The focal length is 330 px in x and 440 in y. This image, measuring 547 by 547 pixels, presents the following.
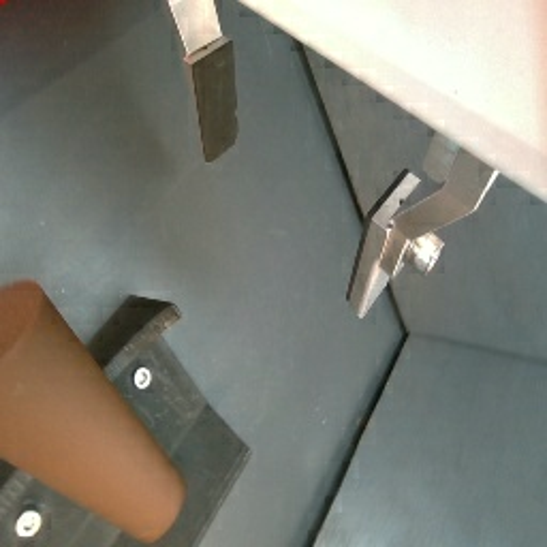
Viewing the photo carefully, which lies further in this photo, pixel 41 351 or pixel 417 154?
pixel 417 154

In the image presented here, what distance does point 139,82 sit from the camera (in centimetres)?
21.5

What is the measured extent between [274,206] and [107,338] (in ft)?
0.502

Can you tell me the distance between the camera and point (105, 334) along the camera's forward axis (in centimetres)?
18.9

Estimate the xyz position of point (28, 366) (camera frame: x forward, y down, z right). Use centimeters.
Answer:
(9.2, 1.9, -6.6)

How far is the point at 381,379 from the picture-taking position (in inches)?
14.45

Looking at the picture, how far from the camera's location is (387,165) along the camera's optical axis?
318 mm

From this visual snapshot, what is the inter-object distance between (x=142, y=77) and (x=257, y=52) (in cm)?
9.9

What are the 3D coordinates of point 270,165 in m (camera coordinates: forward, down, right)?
(0.277, -0.067, 0.003)

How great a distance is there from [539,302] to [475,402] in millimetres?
104

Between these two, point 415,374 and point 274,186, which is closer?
point 274,186

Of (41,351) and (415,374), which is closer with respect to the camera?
(41,351)

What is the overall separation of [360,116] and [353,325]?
0.152 m

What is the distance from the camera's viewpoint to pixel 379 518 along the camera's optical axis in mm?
303

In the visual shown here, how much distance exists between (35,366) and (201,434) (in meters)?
0.147

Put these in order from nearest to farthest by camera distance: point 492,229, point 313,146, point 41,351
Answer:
point 41,351 → point 313,146 → point 492,229

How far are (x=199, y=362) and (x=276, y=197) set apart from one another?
0.119 metres

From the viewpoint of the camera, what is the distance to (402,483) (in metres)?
0.316

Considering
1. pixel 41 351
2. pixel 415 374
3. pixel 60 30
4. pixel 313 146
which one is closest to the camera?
pixel 41 351

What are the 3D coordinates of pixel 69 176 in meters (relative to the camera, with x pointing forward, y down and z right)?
(0.192, -0.042, -0.115)

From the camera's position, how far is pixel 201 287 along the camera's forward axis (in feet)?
0.790

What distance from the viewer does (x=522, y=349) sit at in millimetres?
374

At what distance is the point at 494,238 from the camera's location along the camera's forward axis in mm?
331
